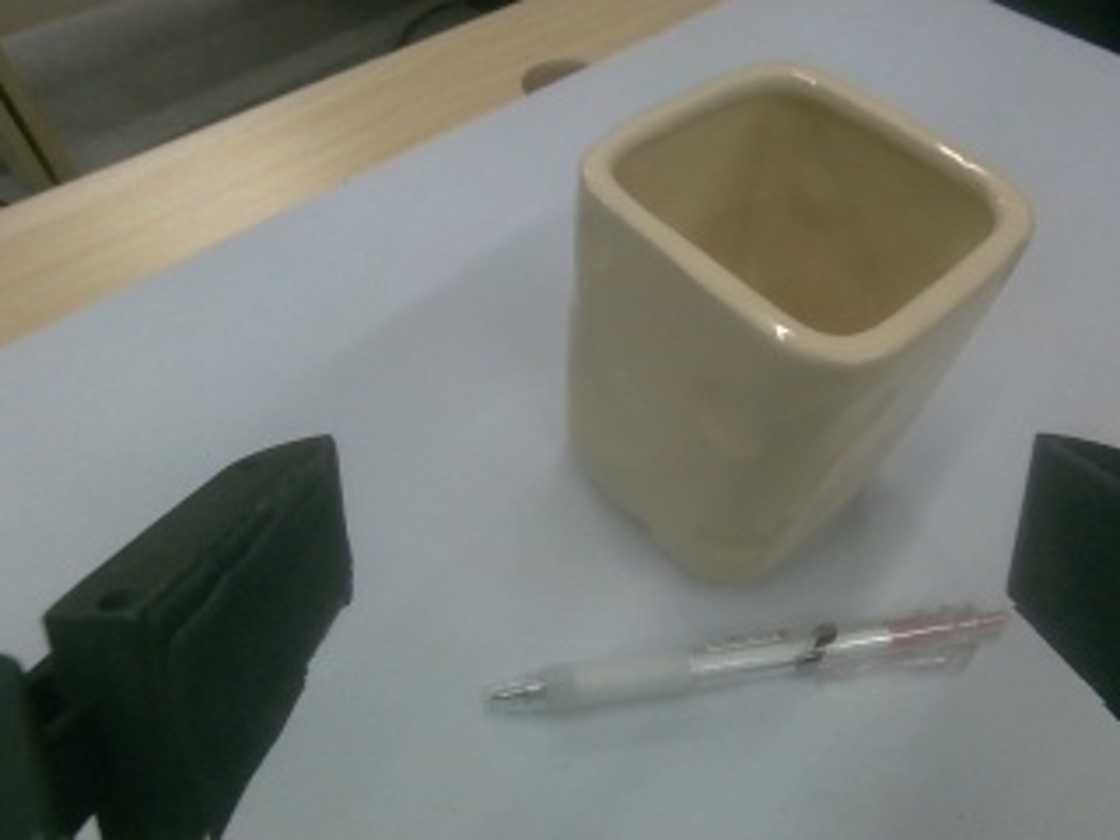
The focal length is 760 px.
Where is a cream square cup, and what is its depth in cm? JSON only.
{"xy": [799, 236], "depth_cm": 21.6}
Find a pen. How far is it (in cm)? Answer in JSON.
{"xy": [929, 638], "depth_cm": 21.7}
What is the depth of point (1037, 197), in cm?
35.1
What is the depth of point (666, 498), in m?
0.20
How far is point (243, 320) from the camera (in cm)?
26.6
